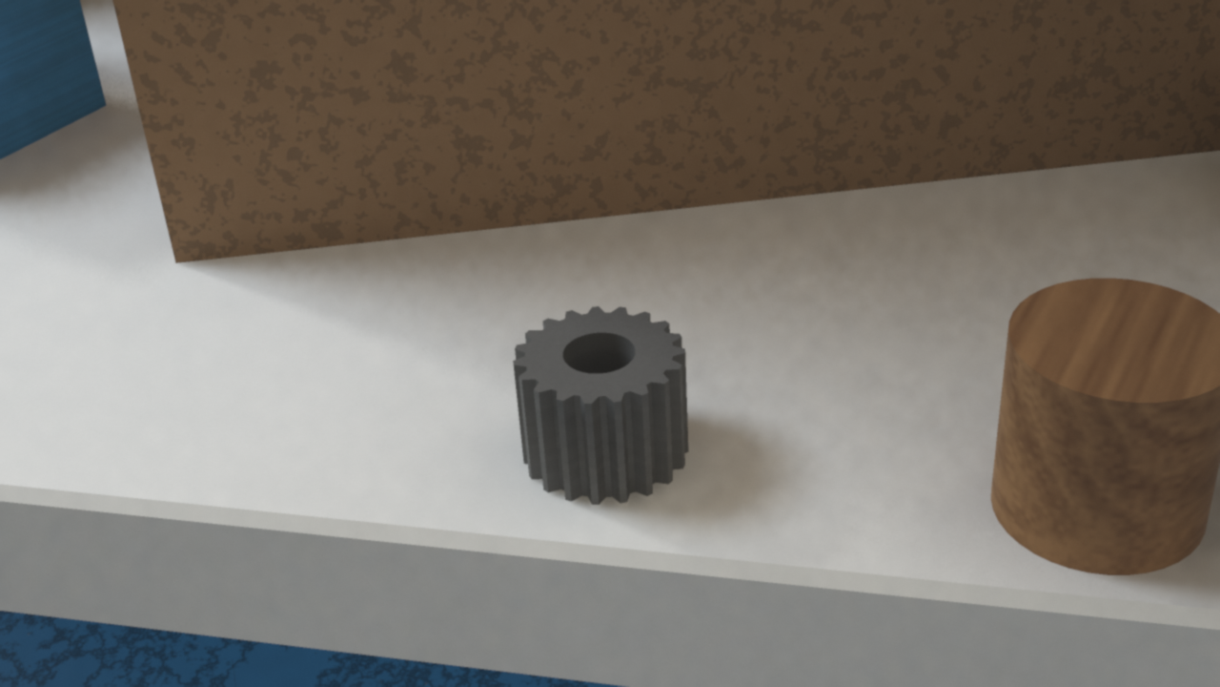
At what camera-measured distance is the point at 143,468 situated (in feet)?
0.871

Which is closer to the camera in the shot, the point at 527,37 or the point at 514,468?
the point at 514,468

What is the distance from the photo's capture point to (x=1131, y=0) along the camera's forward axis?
1.039ft

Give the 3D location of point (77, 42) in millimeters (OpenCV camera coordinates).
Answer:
(-127, -72, 376)

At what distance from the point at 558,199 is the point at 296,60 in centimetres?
6.0

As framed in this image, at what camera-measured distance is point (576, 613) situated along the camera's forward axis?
0.249 meters

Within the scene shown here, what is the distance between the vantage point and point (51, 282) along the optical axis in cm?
31.8

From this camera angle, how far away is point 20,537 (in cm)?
26.7

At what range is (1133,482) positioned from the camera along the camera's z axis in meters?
0.222

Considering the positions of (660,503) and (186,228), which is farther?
(186,228)

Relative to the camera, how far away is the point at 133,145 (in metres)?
0.369

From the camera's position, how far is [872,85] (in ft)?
1.049

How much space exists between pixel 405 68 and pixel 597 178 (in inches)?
1.80

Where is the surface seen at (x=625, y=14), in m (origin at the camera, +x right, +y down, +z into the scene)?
(0.003, -0.064, 0.305)

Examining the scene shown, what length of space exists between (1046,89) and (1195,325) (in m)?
0.109

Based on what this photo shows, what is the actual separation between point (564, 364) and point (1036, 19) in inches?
5.26

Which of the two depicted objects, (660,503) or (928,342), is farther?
(928,342)

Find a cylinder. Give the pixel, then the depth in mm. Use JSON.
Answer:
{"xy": [1108, 425], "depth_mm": 217}
